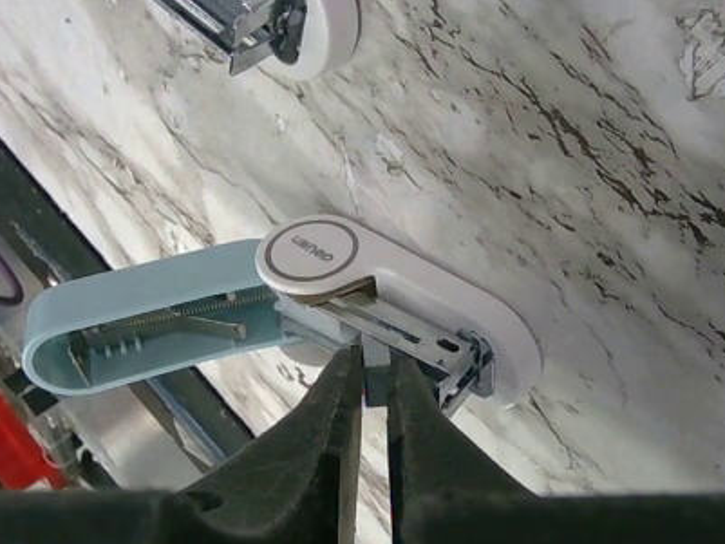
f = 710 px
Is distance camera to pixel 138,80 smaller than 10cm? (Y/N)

N

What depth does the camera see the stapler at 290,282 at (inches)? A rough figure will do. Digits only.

6

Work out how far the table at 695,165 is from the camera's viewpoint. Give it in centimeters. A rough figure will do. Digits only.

10

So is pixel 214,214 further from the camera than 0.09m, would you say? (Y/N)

Y

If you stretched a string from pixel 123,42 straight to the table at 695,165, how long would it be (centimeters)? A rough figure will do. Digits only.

16

